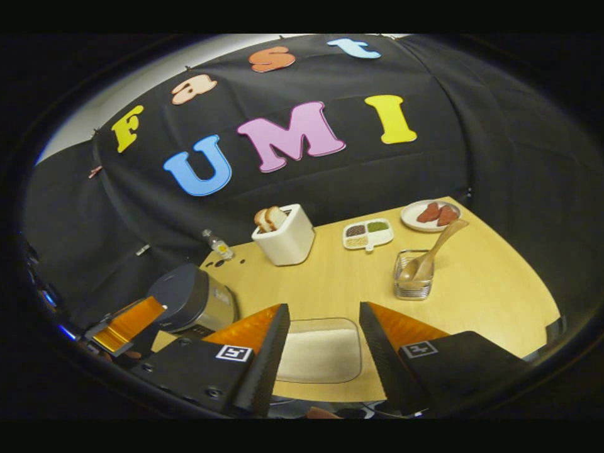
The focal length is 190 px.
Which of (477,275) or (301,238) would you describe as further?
(301,238)

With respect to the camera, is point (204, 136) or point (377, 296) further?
point (204, 136)

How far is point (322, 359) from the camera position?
26.4cm

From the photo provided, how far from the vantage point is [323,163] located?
2.229 feet

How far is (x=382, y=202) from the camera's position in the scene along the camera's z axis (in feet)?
2.436

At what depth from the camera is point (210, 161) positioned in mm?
691

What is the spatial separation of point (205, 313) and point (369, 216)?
63.0 centimetres

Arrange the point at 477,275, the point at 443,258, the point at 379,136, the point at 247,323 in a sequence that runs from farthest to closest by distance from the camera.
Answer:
the point at 379,136
the point at 443,258
the point at 477,275
the point at 247,323

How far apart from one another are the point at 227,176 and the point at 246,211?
8.01 inches

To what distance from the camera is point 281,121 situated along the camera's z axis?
58.6 centimetres

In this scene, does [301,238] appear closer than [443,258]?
No

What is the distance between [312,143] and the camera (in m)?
0.632

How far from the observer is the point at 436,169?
2.013ft

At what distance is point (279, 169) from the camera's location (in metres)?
0.709

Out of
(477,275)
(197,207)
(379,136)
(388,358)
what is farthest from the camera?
(197,207)

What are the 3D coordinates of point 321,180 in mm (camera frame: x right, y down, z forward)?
(74, -202, 722)

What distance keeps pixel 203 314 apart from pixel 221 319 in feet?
0.189

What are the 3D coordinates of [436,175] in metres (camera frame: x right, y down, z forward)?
(0.568, -0.270, 0.630)

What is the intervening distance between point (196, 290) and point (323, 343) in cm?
30.2

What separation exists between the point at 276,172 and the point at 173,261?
2.832 feet

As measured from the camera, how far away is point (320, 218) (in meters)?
0.820

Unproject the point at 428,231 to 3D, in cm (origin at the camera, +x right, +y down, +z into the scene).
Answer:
(36.1, 1.0, 45.9)

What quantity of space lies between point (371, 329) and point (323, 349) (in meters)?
0.259
